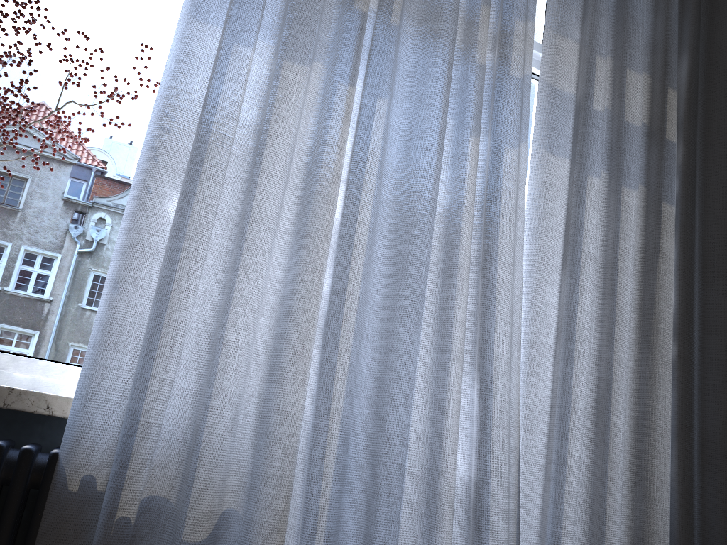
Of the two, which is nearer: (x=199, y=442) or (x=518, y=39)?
(x=199, y=442)

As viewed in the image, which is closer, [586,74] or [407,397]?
[407,397]

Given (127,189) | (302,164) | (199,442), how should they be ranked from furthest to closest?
(127,189), (302,164), (199,442)

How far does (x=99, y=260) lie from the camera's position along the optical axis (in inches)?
59.6

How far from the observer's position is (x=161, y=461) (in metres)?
1.12

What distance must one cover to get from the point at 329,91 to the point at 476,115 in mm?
347

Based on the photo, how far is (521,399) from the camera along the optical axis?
4.68 ft

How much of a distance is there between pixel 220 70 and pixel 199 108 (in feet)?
0.28

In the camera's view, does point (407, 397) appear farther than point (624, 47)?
No

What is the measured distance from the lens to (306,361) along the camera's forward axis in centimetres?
120

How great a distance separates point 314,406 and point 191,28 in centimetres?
80

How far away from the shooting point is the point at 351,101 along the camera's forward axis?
1.36 metres

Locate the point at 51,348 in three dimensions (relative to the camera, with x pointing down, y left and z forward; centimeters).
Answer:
(15, 71, 144)

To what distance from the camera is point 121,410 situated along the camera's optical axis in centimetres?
111

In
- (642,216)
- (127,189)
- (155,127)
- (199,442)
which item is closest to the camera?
(199,442)

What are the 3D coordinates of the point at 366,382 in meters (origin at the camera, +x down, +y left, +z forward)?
(0.20, -0.01, 1.29)

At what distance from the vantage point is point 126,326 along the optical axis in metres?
1.13

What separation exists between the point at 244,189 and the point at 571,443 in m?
0.90

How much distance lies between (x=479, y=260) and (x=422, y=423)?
396 millimetres

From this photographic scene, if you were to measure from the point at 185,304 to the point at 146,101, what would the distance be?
2.43ft

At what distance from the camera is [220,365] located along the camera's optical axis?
1.15 m

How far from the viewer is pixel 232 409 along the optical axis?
3.77 ft

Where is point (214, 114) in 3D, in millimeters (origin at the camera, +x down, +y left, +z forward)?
(-329, 291, 1231)
